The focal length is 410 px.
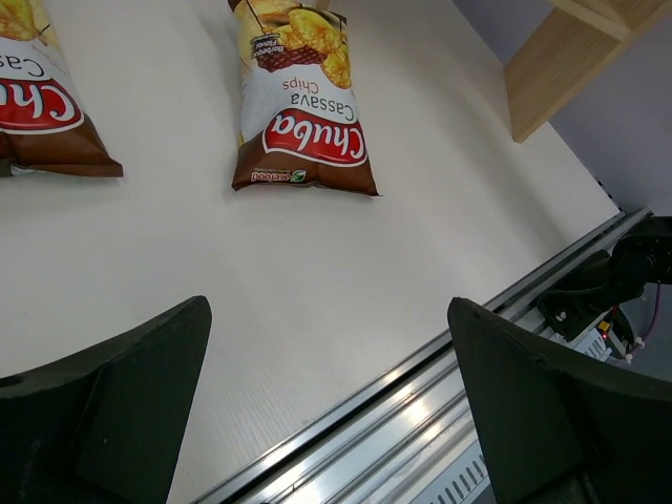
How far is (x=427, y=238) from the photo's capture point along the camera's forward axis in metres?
0.528

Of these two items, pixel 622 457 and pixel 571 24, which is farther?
pixel 571 24

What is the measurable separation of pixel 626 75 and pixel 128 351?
2.943ft

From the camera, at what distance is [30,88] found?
0.353 metres

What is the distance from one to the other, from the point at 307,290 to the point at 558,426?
364 mm

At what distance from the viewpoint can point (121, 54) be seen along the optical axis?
0.481m

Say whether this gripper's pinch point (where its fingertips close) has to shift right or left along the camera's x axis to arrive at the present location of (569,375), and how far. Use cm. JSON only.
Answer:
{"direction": "right", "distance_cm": 4.7}

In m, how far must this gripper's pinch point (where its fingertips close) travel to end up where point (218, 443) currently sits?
0.261

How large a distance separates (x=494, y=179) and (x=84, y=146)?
54.0cm

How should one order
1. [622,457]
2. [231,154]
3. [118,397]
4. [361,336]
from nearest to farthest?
[622,457]
[118,397]
[361,336]
[231,154]

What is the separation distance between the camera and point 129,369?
0.091m

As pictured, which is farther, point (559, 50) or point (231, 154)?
point (559, 50)

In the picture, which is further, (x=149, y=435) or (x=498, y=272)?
(x=498, y=272)

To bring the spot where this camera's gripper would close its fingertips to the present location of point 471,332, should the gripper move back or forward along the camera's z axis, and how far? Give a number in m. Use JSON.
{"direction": "back", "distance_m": 0.020}

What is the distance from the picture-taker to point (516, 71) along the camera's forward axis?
740 mm

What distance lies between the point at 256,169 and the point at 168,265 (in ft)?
0.439

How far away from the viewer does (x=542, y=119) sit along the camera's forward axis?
0.646 metres

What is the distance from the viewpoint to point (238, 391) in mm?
369

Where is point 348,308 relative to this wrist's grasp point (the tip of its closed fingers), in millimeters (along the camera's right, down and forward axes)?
(13, 37, 295)

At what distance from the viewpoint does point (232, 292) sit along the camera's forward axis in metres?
0.405

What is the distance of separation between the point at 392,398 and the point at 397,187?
0.272 metres

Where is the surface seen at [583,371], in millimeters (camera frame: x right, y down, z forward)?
(50, 23, 82)

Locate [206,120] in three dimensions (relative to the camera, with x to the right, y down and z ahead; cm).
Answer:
(-15.6, -16.1, 48.3)

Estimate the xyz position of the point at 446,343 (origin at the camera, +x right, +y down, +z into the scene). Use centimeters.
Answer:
(12.5, 10.1, 47.0)

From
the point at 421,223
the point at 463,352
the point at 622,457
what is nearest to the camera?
the point at 622,457

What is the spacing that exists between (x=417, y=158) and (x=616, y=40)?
29.6 cm

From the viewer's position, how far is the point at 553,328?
53.1 centimetres
